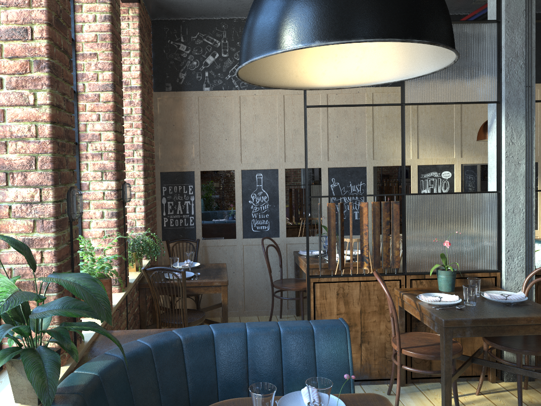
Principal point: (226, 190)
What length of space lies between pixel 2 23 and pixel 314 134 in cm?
379

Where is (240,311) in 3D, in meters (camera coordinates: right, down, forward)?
(0.16, 1.35, 5.22)

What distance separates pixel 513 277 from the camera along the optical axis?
3.45m

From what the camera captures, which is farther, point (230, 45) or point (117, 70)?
point (230, 45)

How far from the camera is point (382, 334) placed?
348cm

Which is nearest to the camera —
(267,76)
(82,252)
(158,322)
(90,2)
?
(267,76)

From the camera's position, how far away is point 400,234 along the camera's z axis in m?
5.23

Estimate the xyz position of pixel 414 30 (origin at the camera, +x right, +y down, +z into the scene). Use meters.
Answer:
(0.37, -0.32, 0.92)

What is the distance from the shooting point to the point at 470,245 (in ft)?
11.5

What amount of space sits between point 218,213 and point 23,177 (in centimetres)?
336

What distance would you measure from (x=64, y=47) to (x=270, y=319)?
3.58 m

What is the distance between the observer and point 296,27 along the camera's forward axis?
37.4 inches

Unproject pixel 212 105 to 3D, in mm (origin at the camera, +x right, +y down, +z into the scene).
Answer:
(-159, -943, 5139)

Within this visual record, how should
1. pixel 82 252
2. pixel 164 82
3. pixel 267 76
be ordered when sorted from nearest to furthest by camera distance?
1. pixel 267 76
2. pixel 82 252
3. pixel 164 82

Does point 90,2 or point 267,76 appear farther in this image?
point 90,2

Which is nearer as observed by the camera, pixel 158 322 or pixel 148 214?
pixel 158 322

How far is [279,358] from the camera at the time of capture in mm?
2328

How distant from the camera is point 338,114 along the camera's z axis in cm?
517

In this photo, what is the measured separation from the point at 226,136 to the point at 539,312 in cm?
330

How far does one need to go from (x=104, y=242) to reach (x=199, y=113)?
2377mm

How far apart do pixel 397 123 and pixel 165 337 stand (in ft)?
12.9

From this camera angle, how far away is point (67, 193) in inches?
81.1

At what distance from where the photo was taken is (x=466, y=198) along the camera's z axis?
3484mm
